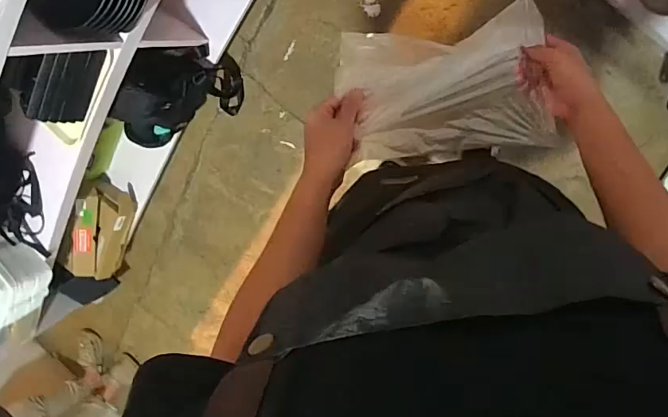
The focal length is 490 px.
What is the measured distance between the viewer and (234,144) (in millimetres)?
1412

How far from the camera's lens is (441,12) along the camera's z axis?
1174 millimetres

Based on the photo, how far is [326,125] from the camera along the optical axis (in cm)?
53.7

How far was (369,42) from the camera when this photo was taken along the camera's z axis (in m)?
0.576

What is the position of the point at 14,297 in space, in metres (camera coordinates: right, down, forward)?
(-0.774, 0.257, 1.011)

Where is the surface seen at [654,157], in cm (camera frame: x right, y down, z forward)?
(90.6, -10.2, 117.1)

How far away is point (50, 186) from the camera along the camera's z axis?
1.030m

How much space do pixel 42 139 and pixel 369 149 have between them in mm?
832

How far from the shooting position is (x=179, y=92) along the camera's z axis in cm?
114.1

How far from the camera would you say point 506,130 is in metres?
0.517

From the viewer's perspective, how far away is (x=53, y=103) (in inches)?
33.09

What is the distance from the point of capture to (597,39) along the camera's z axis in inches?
42.59

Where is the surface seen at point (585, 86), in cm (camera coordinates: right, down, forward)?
(25.3, -11.3, 43.3)
